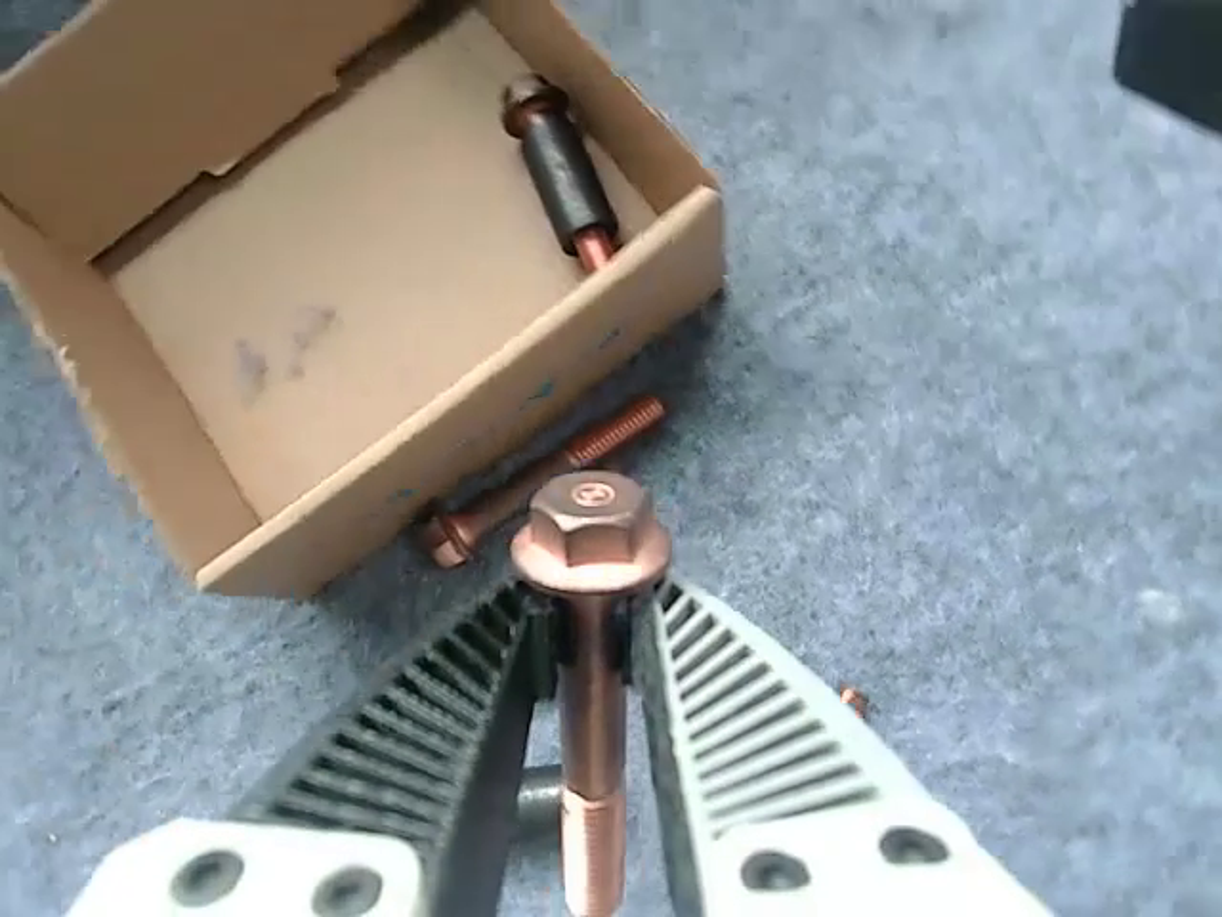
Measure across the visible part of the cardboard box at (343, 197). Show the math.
True span: about 15.3 cm
Edges: (74, 388), (578, 32)
Apparent span = sqrt((578 - 74)^2 + (388 - 32)^2) = 617 px
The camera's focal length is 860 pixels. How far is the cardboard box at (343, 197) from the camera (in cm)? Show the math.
Depth = focal length * true span / apparent span = 860 * 15.3 / 617 = 21.3 cm
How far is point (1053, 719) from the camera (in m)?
0.211
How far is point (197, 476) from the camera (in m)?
0.233
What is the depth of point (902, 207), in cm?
24.2
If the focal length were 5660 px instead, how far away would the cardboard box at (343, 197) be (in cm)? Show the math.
Depth = focal length * true span / apparent span = 5660 * 15.3 / 617 = 140.4 cm
